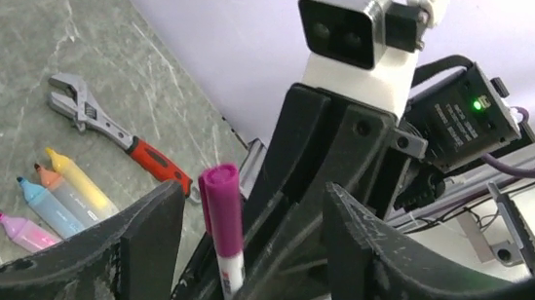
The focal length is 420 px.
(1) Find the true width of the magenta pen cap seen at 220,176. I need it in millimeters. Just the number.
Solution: 11
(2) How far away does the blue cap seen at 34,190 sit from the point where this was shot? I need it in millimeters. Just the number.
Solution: 403
